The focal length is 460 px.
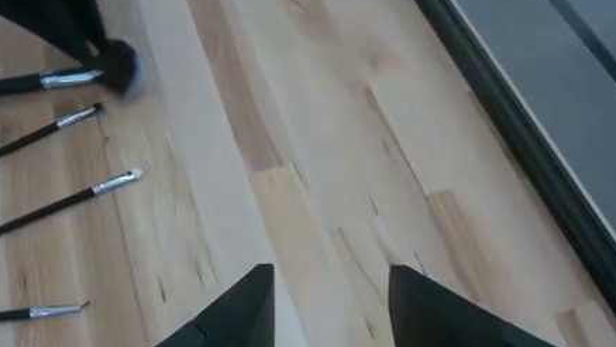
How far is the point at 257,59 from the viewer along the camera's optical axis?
409mm

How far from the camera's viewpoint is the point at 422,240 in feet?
1.13

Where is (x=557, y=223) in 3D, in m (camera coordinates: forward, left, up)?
(0.370, -0.199, -0.040)

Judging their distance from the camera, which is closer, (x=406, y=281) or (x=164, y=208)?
(x=406, y=281)

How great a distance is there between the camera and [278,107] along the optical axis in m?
0.39

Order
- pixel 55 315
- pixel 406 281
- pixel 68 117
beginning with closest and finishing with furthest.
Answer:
pixel 406 281
pixel 55 315
pixel 68 117

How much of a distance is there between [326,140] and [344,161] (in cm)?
2.4

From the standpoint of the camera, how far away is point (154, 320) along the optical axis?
284mm

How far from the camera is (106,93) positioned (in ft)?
1.20

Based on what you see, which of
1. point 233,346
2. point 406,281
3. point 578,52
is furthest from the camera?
point 578,52

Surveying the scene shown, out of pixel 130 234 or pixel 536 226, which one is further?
pixel 536 226

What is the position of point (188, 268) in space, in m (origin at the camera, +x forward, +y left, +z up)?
(0.305, 0.082, -0.065)

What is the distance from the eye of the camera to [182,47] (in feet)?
1.32

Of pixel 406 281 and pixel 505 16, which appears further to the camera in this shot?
pixel 505 16

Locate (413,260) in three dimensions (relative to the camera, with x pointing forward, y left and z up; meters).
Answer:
(0.335, -0.077, -0.064)

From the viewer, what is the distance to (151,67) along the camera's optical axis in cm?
38.7

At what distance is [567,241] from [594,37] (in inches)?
78.48

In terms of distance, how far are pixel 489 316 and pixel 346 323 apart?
0.785 ft

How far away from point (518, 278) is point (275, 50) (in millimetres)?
276

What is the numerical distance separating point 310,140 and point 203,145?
0.281ft

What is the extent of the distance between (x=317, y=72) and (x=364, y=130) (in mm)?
70

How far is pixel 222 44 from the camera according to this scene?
412 millimetres

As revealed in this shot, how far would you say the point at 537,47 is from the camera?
188.6cm
